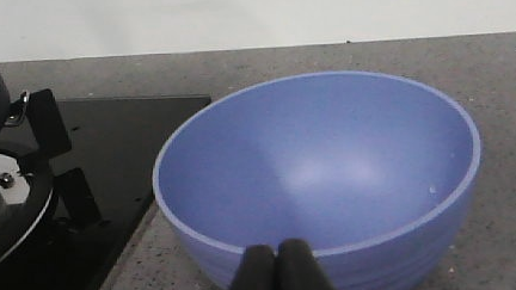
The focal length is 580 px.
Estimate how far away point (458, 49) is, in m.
0.495
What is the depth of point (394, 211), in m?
0.307
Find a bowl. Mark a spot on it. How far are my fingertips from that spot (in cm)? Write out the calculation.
Where the fingertips would meet: pixel (283, 285), depth ≈ 11.7 cm
Bowl: pixel (356, 164), depth ≈ 33.4 cm
Forward = object depth − fingertip depth = 33.4 − 11.7 = 21.7 cm
Right of the fingertips ≈ 4.3 cm
Down from the fingertips ≈ -1.1 cm
Straight-line distance = √(forward² + right² + down²) = √(21.7² + 4.3² + (-1.1)²) = 22.1 cm
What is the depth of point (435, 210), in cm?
21.3
